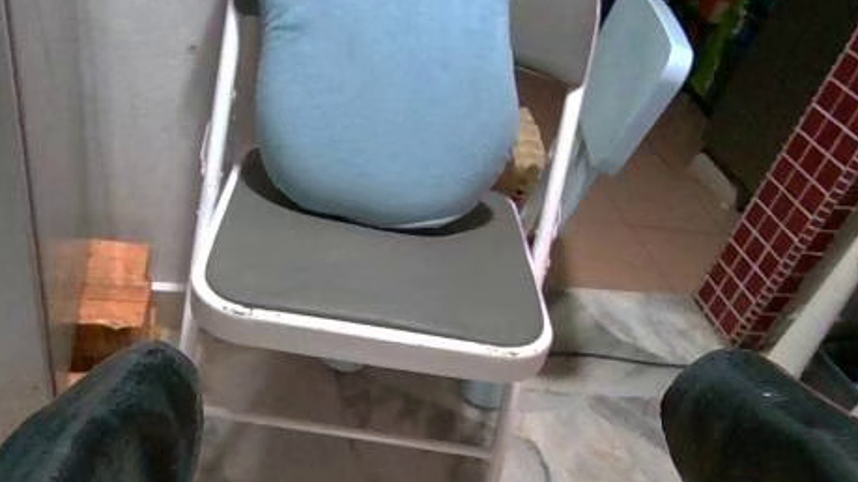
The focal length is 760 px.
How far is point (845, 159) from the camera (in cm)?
131.4
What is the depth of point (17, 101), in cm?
57.3
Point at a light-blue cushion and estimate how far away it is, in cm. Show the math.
Location: (389, 114)
Edges: (260, 64), (511, 64)
Size in the image = 511 - 260 = 251 px
Physical size ≈ 28.1 cm
Depth = focal length · physical size / size in the image = 760 · 28.1 / 251 = 85.1 cm
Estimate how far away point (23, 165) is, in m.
0.603
